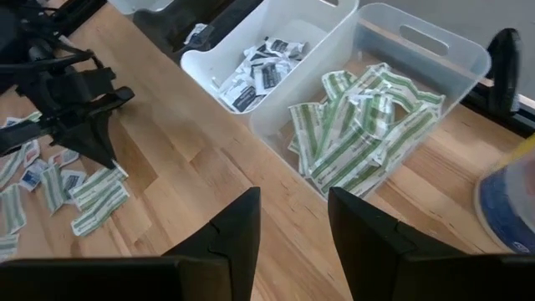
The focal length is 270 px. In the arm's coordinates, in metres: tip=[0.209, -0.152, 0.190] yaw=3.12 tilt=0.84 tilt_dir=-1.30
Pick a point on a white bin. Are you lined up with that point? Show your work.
White bin: at (292, 20)
Spot straight below the gripper: (340, 244)
Offset right in the image ≈ -0.036 m
Offset up in the image ≈ 0.319 m
Image right, in the arm's axes = (cos(yaw), sin(yaw)) = (cos(3.12), sin(3.12)) = (-1.000, 0.022)
Image up, in the arm's axes = (-sin(yaw), cos(yaw)) = (-0.022, -1.000)
Move = offset right × image right + offset up × image up = -0.036 × (-1.000, 0.022) + 0.319 × (-0.022, -1.000) = (0.029, -0.320) m
Goal = tip + move = (0.209, -0.152) + (0.029, -0.320) = (0.238, -0.472) m
Length of the move = √(0.029² + (-0.320)²) = 0.321 m
Lined up (within 0.02 m)? 0.321 ≥ 0.02, so no
